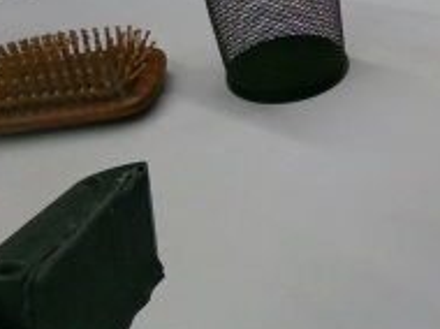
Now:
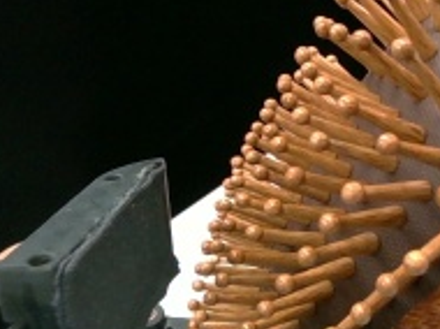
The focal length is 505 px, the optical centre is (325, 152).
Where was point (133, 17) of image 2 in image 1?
out of view
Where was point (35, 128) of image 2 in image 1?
out of view
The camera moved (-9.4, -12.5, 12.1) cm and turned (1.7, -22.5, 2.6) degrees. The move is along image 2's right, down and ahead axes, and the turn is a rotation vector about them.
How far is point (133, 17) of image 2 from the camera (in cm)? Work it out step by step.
Same point in image 1: out of view, so can't triangulate
Estimated depth ≈ 115.9 cm
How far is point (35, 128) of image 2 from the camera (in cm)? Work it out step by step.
Same point in image 1: out of view, so can't triangulate
Estimated depth ≈ 110.1 cm
